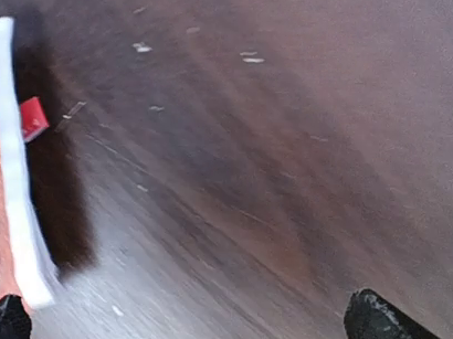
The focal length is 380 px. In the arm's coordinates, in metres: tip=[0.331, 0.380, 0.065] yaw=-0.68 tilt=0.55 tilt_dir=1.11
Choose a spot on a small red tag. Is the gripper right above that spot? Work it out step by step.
Small red tag: at (32, 119)
Where the gripper would land: (207, 267)
Offset right in the image ~ -0.076 m
Offset up in the image ~ 0.063 m
Image right, in the arm's axes = (cos(yaw), sin(yaw)) = (cos(-0.68), sin(-0.68)) = (0.778, -0.629)
Image up, in the arm's axes = (-sin(yaw), cos(yaw)) = (0.629, 0.778)
Move = offset right * image right + offset up * image up = -0.076 * (0.778, -0.629) + 0.063 * (0.629, 0.778) = (-0.020, 0.097) m
New position = tip + move = (0.331, 0.380) + (-0.020, 0.097) = (0.311, 0.477) m
Distance to move = sqrt((-0.020)**2 + 0.097**2) = 0.099 m
Lined up (within 0.02 m)? 0.099 >= 0.02, so no
